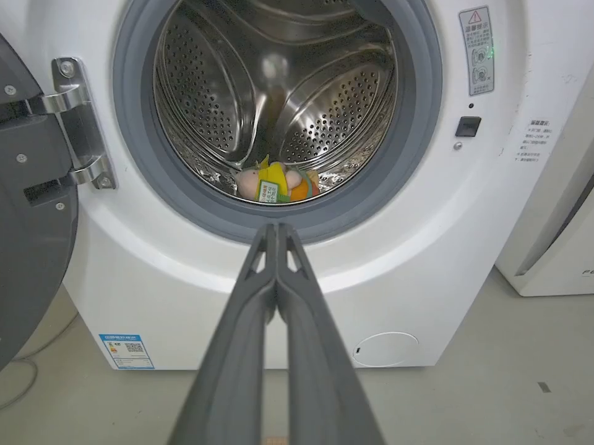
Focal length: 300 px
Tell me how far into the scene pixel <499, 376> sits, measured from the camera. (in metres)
Pixel <499, 376> sits about 0.605 m away.
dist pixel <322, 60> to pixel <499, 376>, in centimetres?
72.9 cm
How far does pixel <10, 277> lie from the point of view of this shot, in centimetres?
Roughly 27.7 cm from the viewpoint.
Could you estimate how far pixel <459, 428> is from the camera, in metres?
It's roughly 0.524 m from the lens.
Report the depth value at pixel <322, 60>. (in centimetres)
Roughly 61.9 cm from the viewpoint.
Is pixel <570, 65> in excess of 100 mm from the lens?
yes
